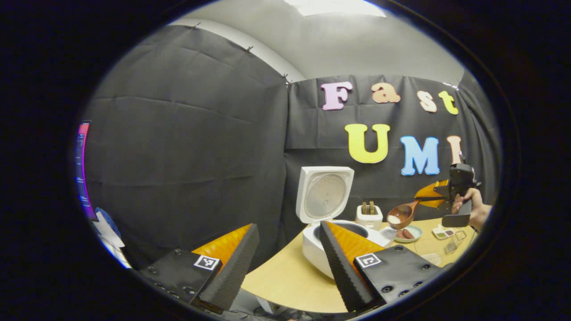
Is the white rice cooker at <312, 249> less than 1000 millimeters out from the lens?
Yep
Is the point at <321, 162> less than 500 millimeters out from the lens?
Nope
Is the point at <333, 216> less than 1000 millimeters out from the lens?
Yep
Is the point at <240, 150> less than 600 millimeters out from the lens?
Nope
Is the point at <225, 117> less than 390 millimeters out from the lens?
Nope
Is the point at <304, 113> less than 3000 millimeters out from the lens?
Yep
